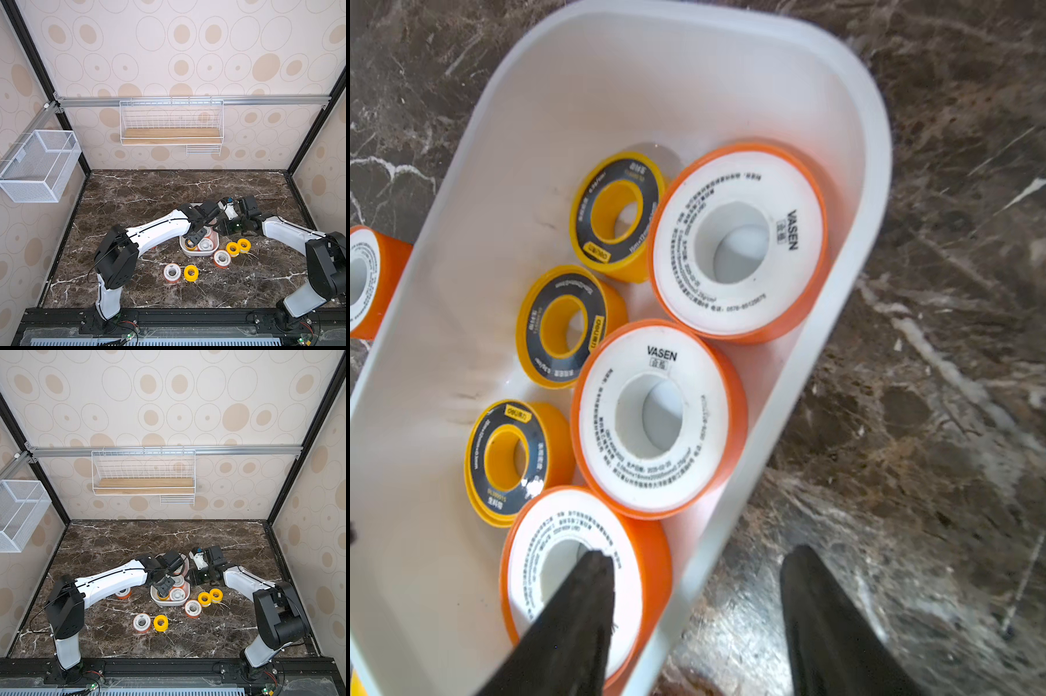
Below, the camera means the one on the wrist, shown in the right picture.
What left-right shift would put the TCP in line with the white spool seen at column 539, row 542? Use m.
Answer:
Roughly 0.069 m to the left for the white spool seen at column 539, row 542.
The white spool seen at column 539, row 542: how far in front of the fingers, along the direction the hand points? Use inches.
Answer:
Around 2.0 in to go.
